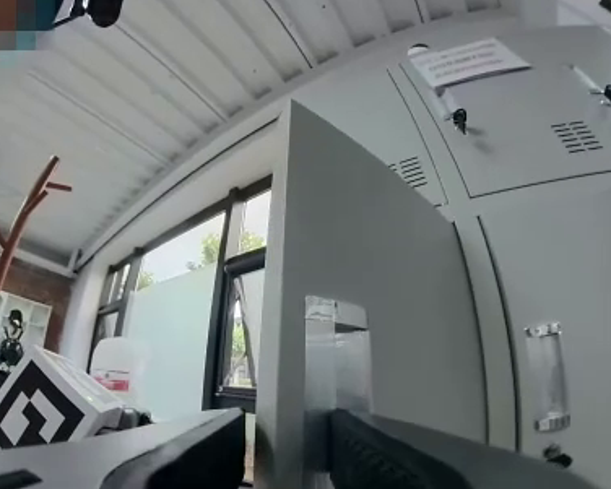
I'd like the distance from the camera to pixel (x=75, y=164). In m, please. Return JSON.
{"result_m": 1.81}
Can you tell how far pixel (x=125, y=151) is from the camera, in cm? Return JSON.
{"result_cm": 185}
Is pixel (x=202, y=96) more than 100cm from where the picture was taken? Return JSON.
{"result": true}
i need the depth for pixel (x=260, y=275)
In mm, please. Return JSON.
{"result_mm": 1547}
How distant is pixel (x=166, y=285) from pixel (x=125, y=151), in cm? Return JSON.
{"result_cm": 127}
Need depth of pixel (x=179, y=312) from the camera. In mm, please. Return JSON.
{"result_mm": 1762}
